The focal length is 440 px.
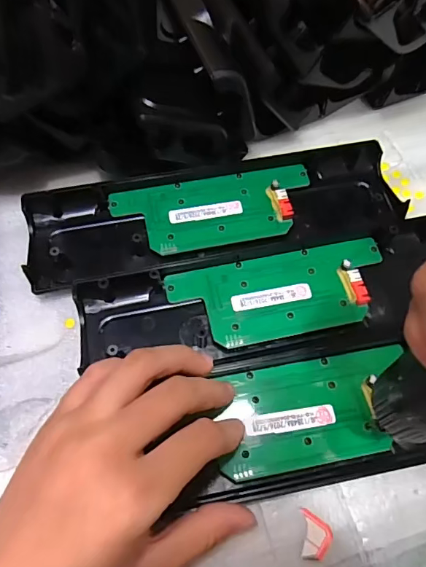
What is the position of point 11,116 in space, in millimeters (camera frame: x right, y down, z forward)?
(-114, -95, 251)

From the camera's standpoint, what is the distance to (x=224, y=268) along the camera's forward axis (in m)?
0.281

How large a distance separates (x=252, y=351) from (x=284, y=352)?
0.064ft

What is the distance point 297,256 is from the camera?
284mm

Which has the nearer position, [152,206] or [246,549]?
[246,549]

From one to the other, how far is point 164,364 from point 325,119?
0.237m

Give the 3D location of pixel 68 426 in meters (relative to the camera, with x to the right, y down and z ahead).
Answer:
(-0.062, 0.061, 0.190)

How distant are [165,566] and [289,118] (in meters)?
0.283

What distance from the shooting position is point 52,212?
300 mm

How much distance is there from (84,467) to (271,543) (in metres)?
0.113

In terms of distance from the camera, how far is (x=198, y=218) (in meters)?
0.296

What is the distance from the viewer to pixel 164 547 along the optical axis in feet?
0.627

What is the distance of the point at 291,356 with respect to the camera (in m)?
0.259

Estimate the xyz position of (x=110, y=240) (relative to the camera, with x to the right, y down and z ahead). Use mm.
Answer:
(-68, -28, 295)

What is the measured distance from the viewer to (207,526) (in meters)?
0.206

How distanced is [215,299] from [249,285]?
23mm

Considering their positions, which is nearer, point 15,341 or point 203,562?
point 203,562

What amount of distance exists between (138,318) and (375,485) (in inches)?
6.36

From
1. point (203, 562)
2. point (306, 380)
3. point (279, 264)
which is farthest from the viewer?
point (279, 264)

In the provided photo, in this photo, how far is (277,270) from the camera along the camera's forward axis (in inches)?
11.05

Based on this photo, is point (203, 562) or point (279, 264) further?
point (279, 264)

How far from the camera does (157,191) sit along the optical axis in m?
0.304

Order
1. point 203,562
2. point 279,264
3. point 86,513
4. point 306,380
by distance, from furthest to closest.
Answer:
point 279,264
point 306,380
point 203,562
point 86,513
